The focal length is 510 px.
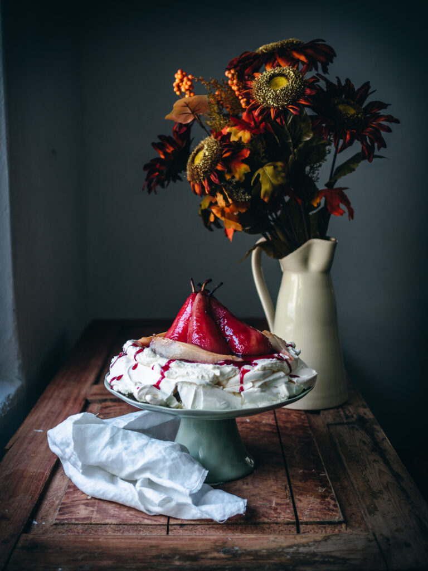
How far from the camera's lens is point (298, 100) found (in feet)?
2.84

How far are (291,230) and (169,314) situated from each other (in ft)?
3.00

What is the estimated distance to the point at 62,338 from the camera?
5.03ft

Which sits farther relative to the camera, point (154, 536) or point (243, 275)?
point (243, 275)

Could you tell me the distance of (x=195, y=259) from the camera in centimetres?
184

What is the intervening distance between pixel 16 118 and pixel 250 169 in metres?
0.55

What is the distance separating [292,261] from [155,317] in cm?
94

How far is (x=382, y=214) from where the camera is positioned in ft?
5.88

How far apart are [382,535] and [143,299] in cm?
134

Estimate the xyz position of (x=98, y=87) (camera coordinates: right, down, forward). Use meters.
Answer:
(-0.39, -0.68, 1.76)

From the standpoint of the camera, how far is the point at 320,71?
5.54ft

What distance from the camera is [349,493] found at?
2.50 feet

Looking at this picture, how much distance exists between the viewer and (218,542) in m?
0.65

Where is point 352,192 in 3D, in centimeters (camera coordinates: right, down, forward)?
(48, -32, 178)

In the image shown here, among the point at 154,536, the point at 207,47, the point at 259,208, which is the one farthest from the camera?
the point at 207,47

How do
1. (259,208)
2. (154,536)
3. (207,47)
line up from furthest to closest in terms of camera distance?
(207,47) > (259,208) > (154,536)

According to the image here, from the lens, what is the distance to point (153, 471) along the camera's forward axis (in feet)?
2.40

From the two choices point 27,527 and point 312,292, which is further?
point 312,292

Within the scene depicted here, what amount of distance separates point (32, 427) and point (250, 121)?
70 centimetres

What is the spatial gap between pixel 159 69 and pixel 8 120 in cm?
82

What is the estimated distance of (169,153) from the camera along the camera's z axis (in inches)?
39.4

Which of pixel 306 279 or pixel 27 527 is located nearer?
pixel 27 527

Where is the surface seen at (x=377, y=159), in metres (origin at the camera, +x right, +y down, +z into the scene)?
(0.56, -0.43, 1.76)
